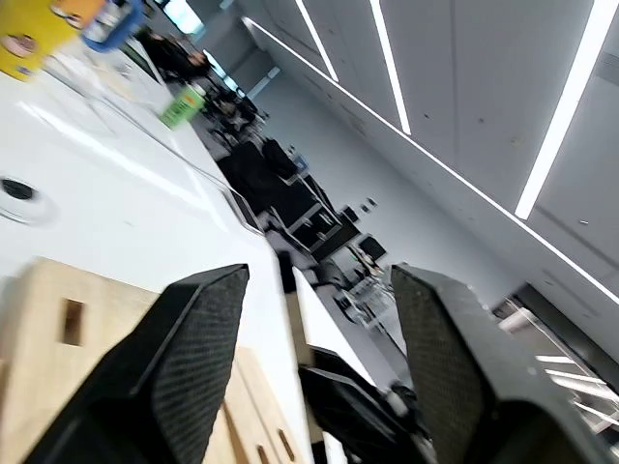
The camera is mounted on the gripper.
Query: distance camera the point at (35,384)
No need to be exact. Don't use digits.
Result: One hundred forty-six millimetres
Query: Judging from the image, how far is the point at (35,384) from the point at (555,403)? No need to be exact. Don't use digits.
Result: Two hundred nine millimetres
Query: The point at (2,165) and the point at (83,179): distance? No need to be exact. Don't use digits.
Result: Eighty-six millimetres
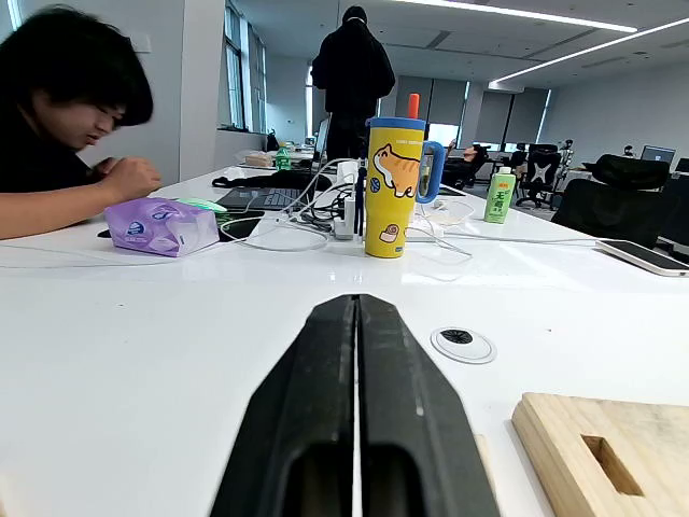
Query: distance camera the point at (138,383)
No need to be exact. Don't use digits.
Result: Two hundred thirty-two millimetres
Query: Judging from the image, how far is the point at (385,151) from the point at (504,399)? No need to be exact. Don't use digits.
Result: Three hundred seventy-four millimetres
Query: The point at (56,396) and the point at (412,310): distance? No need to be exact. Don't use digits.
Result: Three hundred eight millimetres
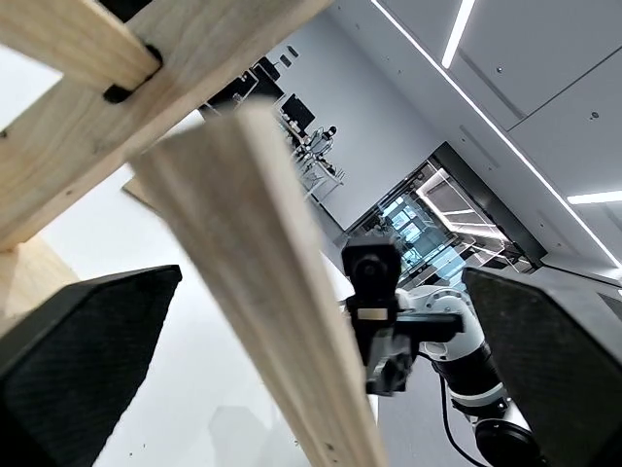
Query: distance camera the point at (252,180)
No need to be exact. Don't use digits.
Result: Seventy-three millimetres
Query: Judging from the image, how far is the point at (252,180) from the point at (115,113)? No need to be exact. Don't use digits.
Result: Eighty-four millimetres
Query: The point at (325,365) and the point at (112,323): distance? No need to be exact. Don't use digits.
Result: Sixty-nine millimetres
